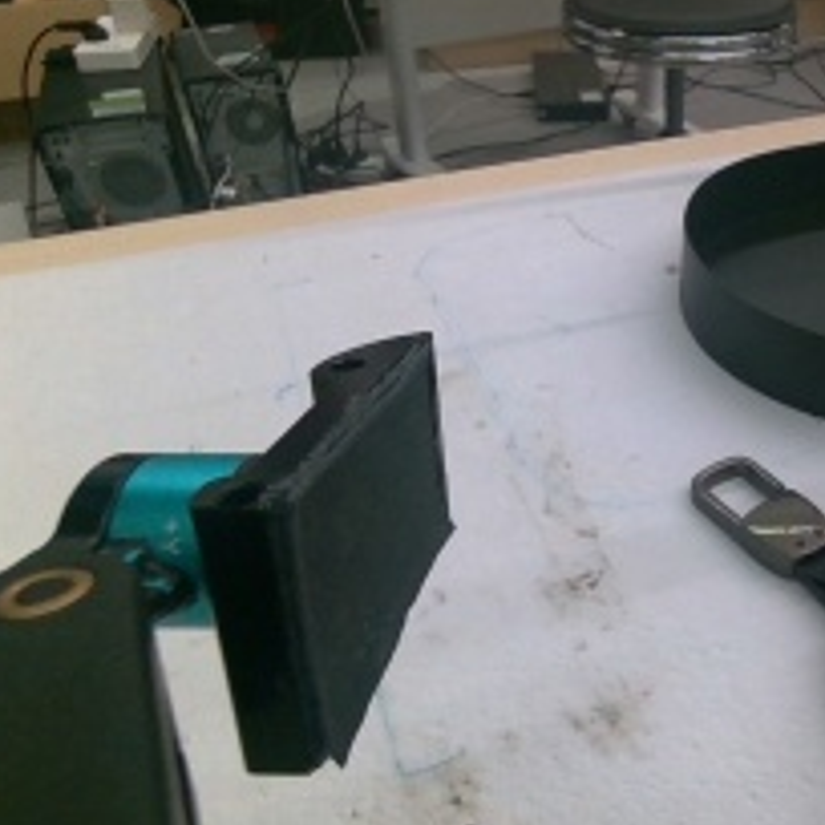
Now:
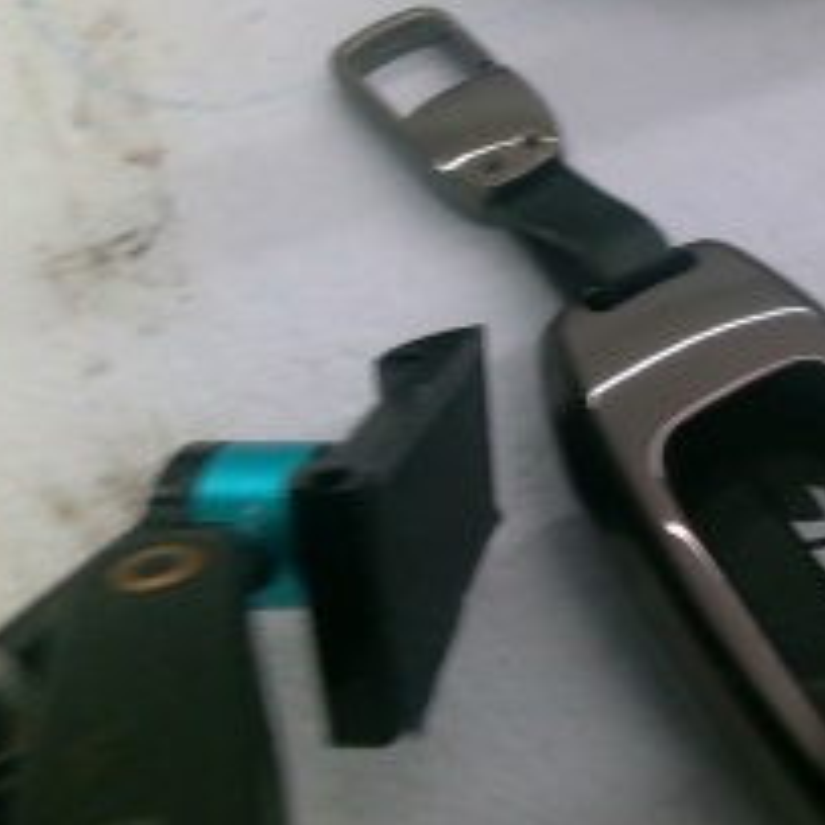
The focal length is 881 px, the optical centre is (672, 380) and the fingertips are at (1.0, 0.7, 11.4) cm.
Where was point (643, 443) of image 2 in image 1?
out of view
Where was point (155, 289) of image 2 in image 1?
[606, 605]
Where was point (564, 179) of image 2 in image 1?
out of view
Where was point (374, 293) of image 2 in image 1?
[729, 614]
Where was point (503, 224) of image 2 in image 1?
[803, 577]
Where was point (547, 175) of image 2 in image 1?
out of view
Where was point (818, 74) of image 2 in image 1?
out of view
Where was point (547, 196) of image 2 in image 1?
out of view
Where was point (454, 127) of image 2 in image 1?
[775, 522]
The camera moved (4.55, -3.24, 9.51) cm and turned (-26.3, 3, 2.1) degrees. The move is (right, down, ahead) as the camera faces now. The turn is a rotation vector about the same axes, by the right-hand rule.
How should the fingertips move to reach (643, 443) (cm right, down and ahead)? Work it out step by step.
In image 1: out of view, so can't triangulate
Depth ≈ 9.7 cm
Right of the camera = (x - centre x) * depth / focal length = (643 - 672) * 9.7 / 881 = -0.3 cm
Down from the camera = (y - centre y) * depth / focal length = (443 - 380) * 9.7 / 881 = 0.7 cm
Offset = (right, down, depth) - fingertips = (-0.3, 0.7, 9.7) - (1.0, 0.7, 11.4) = (-1.3, 0.0, -1.7) cm
Between the fingers? yes
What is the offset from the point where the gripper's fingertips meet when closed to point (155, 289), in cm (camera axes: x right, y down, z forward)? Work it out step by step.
In image 1: (606, 605)
Lens distortion: small
With the camera's turn undone = (606, 605) rotated by (26.3, -3, -2.1) degrees = (560, 196)
Parallax in x = 560 - 155 = 405 px
Pixels from centre = 560 - 672 = -112 px
Depth = (focal length * move right - pixels from centre * move ahead) / parallax = (881 * 4.55 - (-112) * 9.51) / 405 = (4008.55 - (-1065.12)) / 405 = 5073.67 / 405 = 12.5 cm
Right of the camera = (x - centre x) * depth / focal length = (155 - 672) * 12.5 / 881 = -7.3 cm
Down from the camera = (y - centre y) * depth / focal length = (289 - 380) * 12.5 / 881 = -1.3 cm
Offset = (right, down, depth) - fingertips = (-7.3, -1.3, 12.5) - (1.0, 0.7, 11.4) = (-8.3, -2.0, 1.1) cm
Between the fingers? no
